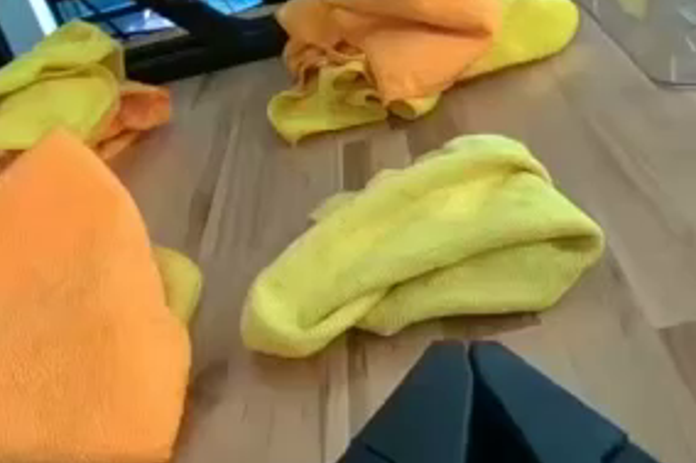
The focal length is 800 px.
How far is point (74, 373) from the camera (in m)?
0.333
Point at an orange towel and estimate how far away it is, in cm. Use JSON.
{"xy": [11, 344], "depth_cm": 34.5}
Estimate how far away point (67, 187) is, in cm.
39.5
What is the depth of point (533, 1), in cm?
60.6
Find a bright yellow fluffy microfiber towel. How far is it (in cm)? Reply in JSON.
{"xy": [459, 238], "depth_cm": 35.0}
